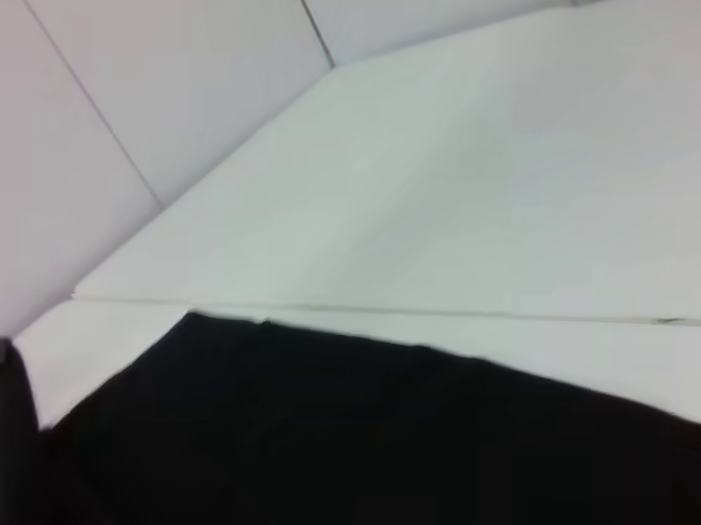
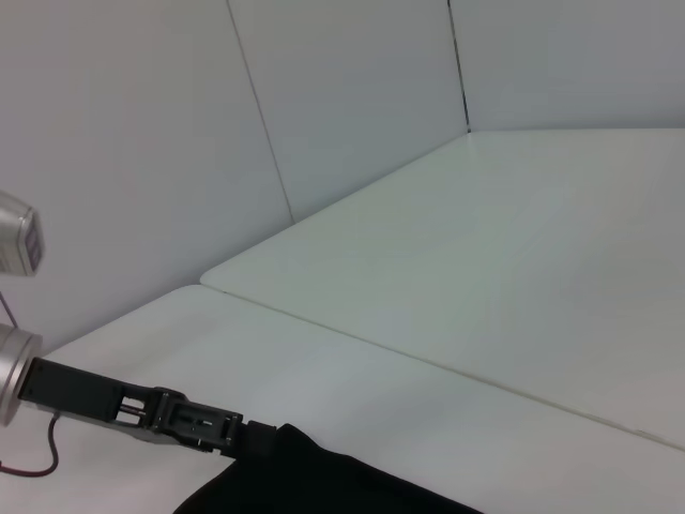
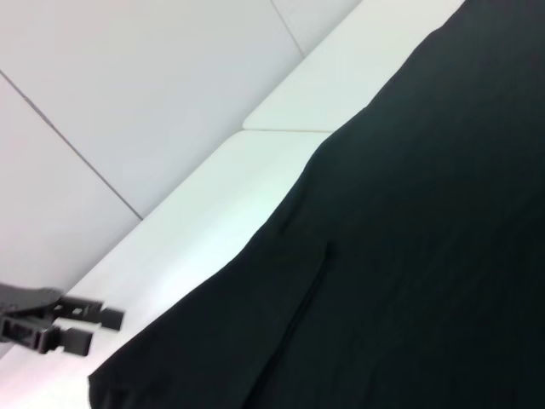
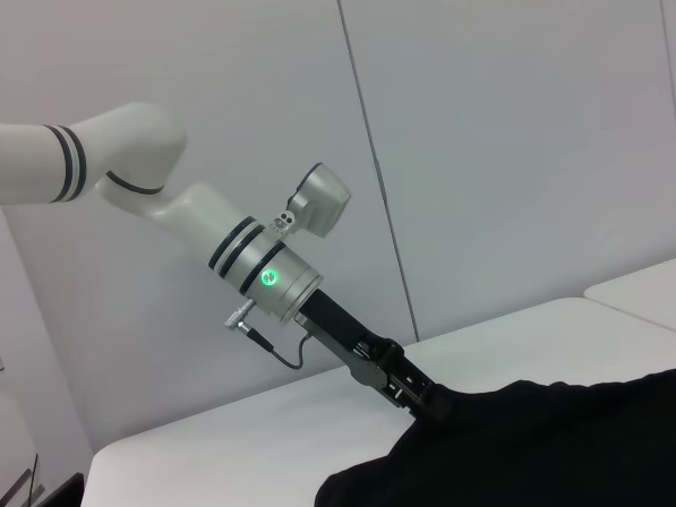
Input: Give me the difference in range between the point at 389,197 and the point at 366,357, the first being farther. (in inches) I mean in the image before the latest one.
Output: I'd say 4.4 inches.
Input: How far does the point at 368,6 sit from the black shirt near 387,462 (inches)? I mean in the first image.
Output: Straight line: 32.9 inches.
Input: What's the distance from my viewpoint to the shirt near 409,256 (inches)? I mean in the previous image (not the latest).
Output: About 15.3 inches from the camera.
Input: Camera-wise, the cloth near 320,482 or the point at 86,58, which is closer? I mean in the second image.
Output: The cloth near 320,482, it seems.
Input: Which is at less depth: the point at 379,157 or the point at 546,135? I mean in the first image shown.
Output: The point at 546,135 is closest.
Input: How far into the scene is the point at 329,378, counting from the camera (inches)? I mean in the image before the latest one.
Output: Its depth is about 13.8 inches.
